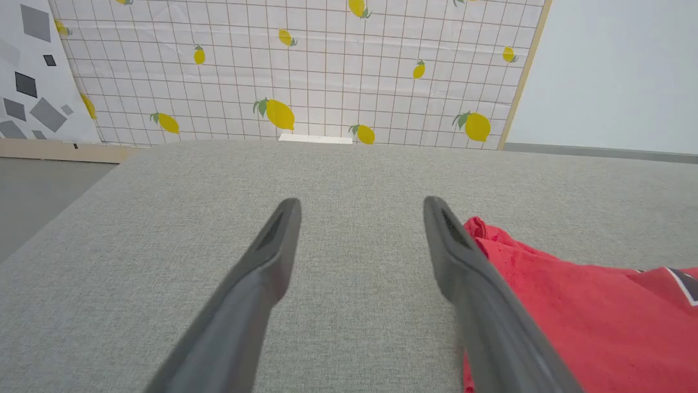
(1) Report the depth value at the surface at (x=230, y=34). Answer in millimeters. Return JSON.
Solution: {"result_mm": 738}
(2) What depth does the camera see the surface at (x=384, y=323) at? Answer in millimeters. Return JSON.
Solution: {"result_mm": 199}
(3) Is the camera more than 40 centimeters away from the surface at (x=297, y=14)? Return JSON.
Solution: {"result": true}
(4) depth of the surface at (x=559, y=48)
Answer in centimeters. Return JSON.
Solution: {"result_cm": 90.3}
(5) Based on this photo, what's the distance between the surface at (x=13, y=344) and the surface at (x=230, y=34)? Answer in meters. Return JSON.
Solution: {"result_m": 0.740}
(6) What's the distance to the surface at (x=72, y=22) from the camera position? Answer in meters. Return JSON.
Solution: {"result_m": 0.718}
